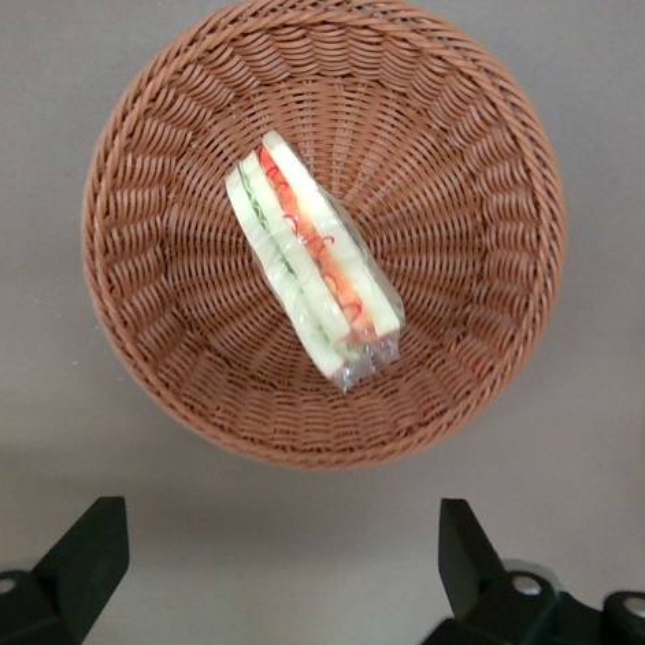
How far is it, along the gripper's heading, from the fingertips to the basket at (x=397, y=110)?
Around 19.7 centimeters.

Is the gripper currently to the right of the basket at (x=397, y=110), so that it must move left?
No.

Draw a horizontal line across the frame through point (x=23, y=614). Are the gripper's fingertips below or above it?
Above.

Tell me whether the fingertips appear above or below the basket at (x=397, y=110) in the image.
Below.

